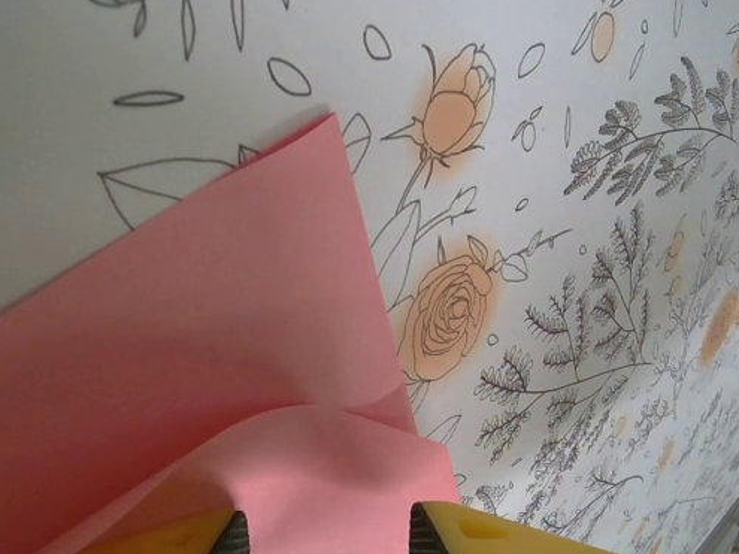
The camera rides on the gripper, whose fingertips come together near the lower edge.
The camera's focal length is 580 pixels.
Question: Check whether the layered paper at pixel [203, 359] sits less than 2 centimeters away from the jaw tips. (yes/no)
Answer: No

